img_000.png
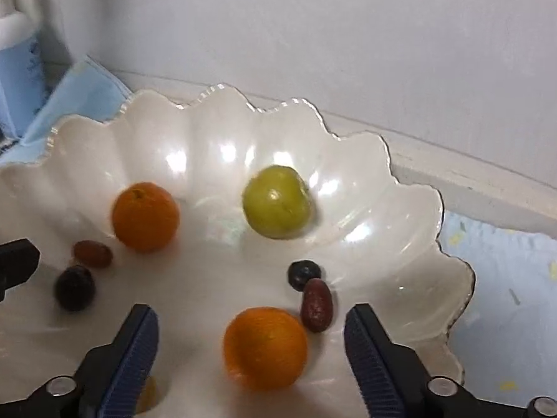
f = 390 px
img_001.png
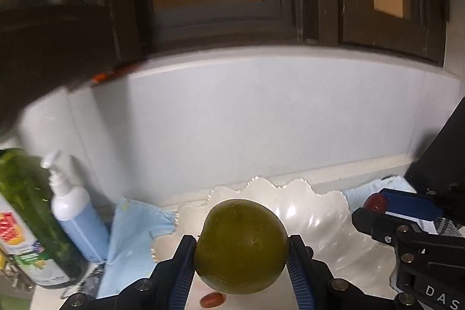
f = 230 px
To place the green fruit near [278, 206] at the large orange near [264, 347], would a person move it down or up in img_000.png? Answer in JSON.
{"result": "down"}
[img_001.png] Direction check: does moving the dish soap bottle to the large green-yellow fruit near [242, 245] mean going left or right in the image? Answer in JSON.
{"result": "right"}
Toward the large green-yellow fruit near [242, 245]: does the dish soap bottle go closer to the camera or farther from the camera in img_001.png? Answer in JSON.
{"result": "closer"}
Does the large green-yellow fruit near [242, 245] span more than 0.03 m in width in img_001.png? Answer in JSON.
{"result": true}
